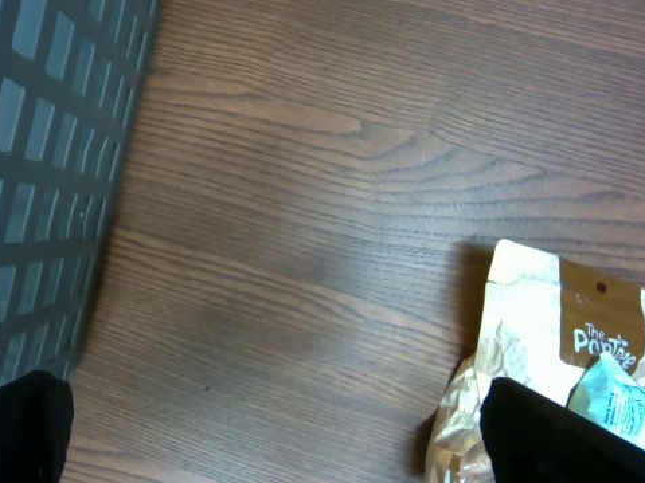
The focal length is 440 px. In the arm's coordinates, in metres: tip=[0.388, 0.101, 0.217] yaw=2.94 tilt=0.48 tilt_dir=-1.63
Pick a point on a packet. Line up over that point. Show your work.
Packet: at (626, 408)
Spot straight below the gripper: (290, 294)
Error right in the picture ≈ 0.185 m
Error up in the picture ≈ -0.052 m
Picture right, in the arm's axes = (cos(yaw), sin(yaw)) = (cos(2.94), sin(2.94)) = (-0.980, 0.200)
Picture up, in the arm's axes = (-sin(yaw), cos(yaw)) = (-0.200, -0.980)
Move = error right * picture right + error up * picture up = 0.185 * (-0.980, 0.200) + (-0.052) * (-0.200, -0.980) = (-0.171, 0.088) m
Goal = tip + move = (0.388, 0.101) + (-0.171, 0.088) = (0.217, 0.189) m
Distance to move = sqrt((-0.171)^2 + 0.088^2) = 0.192 m
Lined up already (within 0.02 m)? 0.192 >= 0.02, so no
